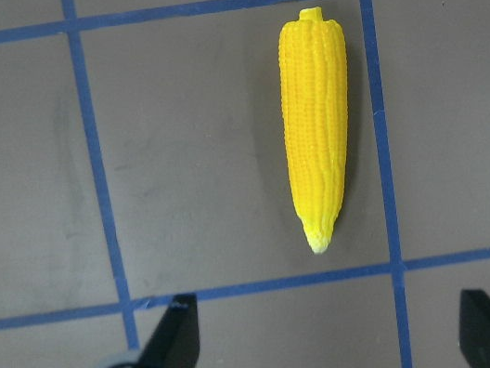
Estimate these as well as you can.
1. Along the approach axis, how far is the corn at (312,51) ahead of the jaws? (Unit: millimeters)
around 157mm
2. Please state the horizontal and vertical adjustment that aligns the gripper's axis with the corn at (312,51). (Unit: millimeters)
left by 1mm, then up by 109mm
